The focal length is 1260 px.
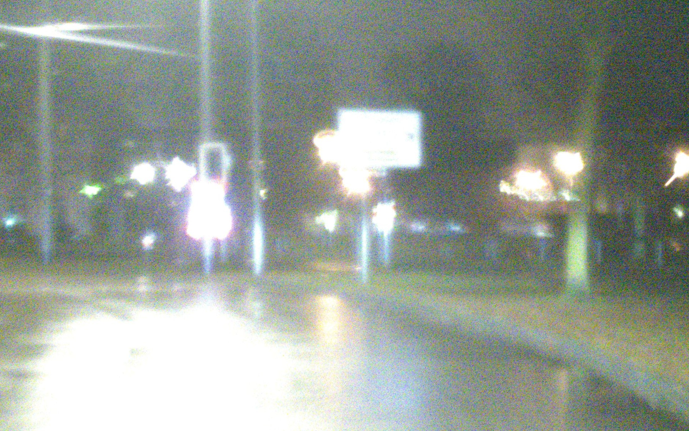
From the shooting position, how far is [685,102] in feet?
107

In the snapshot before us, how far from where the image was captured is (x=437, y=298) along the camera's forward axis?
21.8 m

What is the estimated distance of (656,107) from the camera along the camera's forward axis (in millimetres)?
32831

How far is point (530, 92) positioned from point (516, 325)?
9247 mm

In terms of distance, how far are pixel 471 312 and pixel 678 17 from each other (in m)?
5.44

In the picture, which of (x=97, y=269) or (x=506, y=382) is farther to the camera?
(x=97, y=269)

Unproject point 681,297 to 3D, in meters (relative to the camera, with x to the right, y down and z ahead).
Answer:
(5.63, 1.36, 21.07)

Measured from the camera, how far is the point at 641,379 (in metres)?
10.9

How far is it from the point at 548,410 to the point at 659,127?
961 inches

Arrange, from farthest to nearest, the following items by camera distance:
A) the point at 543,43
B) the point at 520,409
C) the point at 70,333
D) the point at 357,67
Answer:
the point at 357,67
the point at 543,43
the point at 70,333
the point at 520,409

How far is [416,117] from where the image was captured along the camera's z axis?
24.8 metres

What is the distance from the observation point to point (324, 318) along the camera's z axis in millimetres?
24377

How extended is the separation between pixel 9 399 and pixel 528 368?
4.92 metres

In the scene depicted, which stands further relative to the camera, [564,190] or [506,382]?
[564,190]

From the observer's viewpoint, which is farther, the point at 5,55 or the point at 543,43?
the point at 5,55

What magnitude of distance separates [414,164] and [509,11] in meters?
4.55

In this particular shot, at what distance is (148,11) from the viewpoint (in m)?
48.2

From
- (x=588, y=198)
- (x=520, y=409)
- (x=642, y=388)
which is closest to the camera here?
(x=520, y=409)

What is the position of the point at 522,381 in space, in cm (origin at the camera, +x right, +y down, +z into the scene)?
(160, 148, 1134)

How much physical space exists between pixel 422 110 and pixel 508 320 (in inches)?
338

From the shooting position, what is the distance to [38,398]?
33.6ft

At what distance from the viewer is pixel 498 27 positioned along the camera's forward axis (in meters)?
21.3

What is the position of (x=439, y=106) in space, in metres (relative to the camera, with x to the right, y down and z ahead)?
(1.87, -2.13, 24.77)
